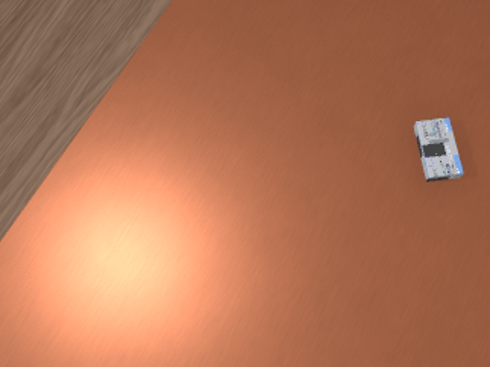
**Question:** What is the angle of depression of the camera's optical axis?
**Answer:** Approx. 71 degrees.

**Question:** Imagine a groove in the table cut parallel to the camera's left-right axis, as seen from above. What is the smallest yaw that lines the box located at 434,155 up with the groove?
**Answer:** Approx. 84 degrees.

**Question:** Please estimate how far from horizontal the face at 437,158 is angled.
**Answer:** Approx. 0 degrees.

